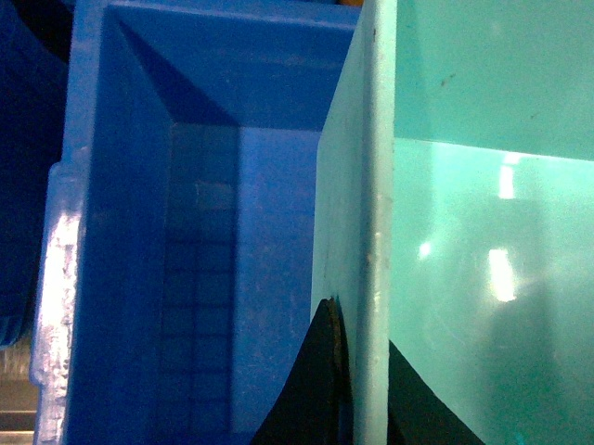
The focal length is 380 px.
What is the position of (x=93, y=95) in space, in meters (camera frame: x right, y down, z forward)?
(-0.118, -0.076, 0.209)

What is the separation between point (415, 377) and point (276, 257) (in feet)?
1.01

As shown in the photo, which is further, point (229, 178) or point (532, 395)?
point (229, 178)

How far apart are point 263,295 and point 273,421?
308 millimetres

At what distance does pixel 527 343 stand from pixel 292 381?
5.96 inches

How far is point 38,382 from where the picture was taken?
0.18m

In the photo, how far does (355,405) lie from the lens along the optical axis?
0.07m

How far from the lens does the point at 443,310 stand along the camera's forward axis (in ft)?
0.55

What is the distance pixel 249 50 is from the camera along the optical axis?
256 mm

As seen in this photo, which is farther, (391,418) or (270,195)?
(270,195)

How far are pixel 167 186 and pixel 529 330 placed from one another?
0.32 meters

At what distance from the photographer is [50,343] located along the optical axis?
18.6cm

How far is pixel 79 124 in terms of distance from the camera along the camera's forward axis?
0.669 feet

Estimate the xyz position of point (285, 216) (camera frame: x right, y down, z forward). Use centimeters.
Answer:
(-2.0, -1.5, 38.1)

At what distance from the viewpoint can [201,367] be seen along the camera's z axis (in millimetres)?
347

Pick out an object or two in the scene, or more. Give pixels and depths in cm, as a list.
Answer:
- turquoise tub (483,279): 17.1 cm
- open dark blue crate (200,233): 36.7 cm

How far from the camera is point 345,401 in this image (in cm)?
7.1

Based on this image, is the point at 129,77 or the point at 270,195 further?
the point at 270,195
